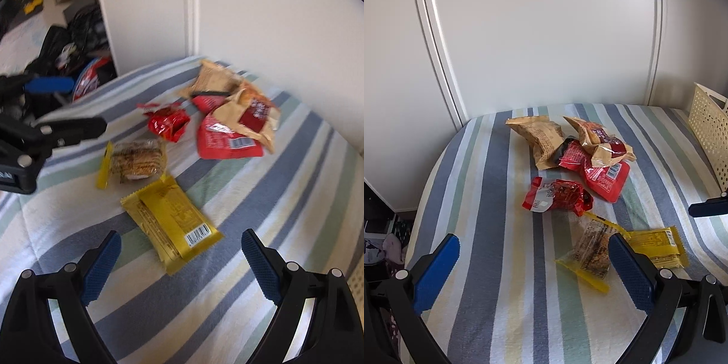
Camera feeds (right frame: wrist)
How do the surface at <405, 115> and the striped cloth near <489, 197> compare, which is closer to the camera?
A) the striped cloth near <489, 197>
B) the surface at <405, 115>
A)
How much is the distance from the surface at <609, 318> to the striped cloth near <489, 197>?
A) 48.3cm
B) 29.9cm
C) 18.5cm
C)
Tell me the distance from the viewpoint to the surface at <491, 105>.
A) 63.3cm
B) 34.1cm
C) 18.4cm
B)
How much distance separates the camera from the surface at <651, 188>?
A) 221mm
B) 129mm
A)
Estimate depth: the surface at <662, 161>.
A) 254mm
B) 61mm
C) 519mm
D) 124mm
A)
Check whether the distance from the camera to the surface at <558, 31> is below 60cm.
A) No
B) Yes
B)
